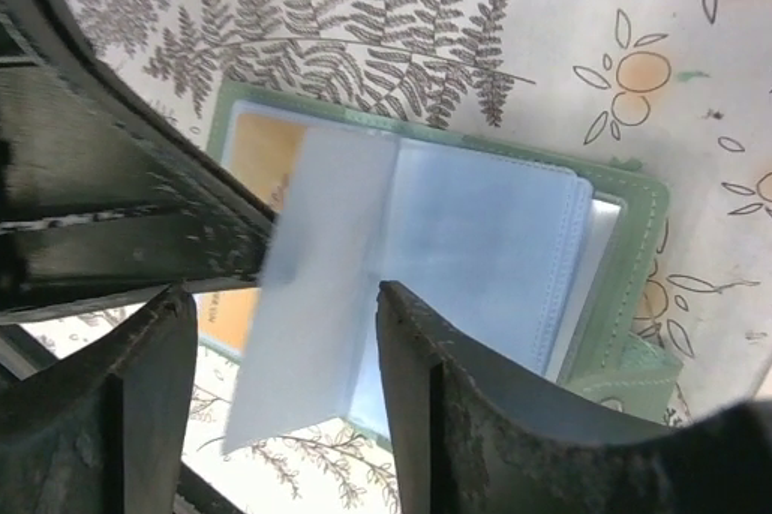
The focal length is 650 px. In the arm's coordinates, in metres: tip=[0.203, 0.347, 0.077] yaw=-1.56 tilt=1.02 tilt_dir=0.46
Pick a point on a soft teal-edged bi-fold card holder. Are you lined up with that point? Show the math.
Soft teal-edged bi-fold card holder: at (457, 221)
Where the gripper would land, going straight down: (409, 274)
Offset right in the image: about 0.016 m
Offset up in the image: about 0.017 m
Image right, in the arm's axes = (cos(yaw), sin(yaw)) = (cos(-1.56), sin(-1.56)) = (0.011, -1.000)
Image up, in the arm's axes = (-sin(yaw), cos(yaw)) = (1.000, 0.011)
Move = offset right * image right + offset up * image up = 0.016 * (0.011, -1.000) + 0.017 * (1.000, 0.011) = (0.017, -0.016) m
Target = tip + move = (0.203, 0.347) + (0.017, -0.016) = (0.220, 0.331) m
Length of the move = sqrt(0.017^2 + (-0.016)^2) = 0.023 m
Lined up (within 0.02 m)? 0.023 >= 0.02, so no
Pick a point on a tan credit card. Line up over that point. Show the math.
Tan credit card: at (267, 138)
Where the gripper would land, going straight down: (409, 274)
Offset right in the image: about -0.055 m
Offset up in the image: about 0.047 m
Image right, in the arm's axes = (cos(yaw), sin(yaw)) = (cos(-1.56), sin(-1.56)) = (0.011, -1.000)
Image up, in the arm's axes = (-sin(yaw), cos(yaw)) = (1.000, 0.011)
Move = offset right * image right + offset up * image up = -0.055 * (0.011, -1.000) + 0.047 * (1.000, 0.011) = (0.046, 0.056) m
Target = tip + move = (0.203, 0.347) + (0.046, 0.056) = (0.249, 0.403) m
Length of the move = sqrt(0.046^2 + 0.056^2) = 0.072 m
Lined up already (within 0.02 m)? 0.072 >= 0.02, so no
